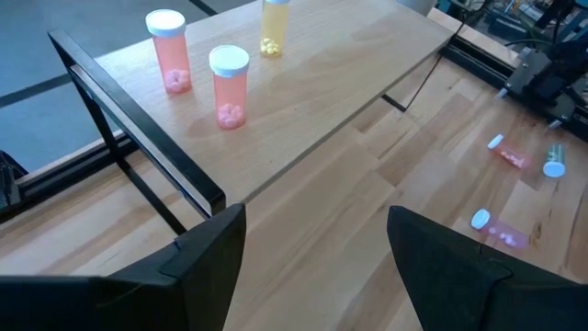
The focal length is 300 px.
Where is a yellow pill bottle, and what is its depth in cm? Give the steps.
Pixel: (274, 15)
Edges: (262, 26), (285, 29)
Apparent span = √((285 − 262)² + (29 − 26)²) = 23 px
Actual span ≈ 2.2 cm
Depth = focal length × actual span / apparent span = 300 × 2.2 / 23 = 28.7 cm
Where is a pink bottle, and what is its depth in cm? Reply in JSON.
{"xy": [230, 56], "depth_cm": 19.8}
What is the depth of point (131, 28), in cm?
186.4
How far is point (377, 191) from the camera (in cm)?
41.3
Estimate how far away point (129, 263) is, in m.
0.312
